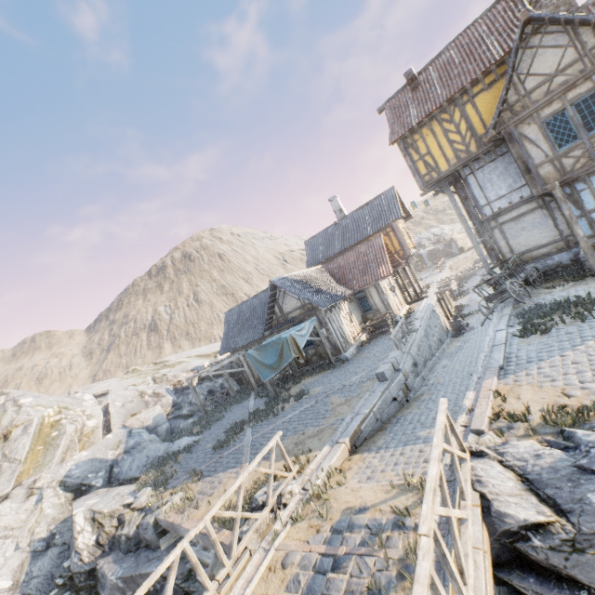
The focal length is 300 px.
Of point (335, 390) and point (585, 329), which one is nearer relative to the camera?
point (585, 329)

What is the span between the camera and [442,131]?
49.5ft

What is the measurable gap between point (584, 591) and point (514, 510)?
1.03 metres

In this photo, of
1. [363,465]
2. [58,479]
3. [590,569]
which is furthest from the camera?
[58,479]

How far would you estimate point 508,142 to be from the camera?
12.4 metres

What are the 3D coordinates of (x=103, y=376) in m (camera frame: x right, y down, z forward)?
(-48.30, 19.57, 74.12)

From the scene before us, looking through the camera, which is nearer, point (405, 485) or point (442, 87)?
point (405, 485)

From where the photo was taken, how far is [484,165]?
48.5 feet

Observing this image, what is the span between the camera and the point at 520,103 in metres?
11.8

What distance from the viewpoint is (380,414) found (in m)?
9.96

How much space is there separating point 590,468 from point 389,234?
22.8 m

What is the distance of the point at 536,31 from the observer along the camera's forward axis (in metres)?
10.9

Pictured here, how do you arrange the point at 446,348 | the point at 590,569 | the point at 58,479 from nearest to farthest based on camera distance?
the point at 590,569 → the point at 58,479 → the point at 446,348

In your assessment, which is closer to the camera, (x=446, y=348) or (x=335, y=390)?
(x=335, y=390)

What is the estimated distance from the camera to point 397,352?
1258 cm

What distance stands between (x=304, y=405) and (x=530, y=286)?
1249 cm

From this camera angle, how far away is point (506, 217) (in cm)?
1494

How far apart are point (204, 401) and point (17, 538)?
464 inches

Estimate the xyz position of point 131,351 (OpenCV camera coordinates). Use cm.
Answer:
(-4351, 1426, 7800)

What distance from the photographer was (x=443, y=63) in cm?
1546

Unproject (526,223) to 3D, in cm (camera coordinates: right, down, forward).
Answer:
(1119, -361, 1452)

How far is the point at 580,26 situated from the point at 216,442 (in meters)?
21.2

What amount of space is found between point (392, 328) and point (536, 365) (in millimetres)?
11933
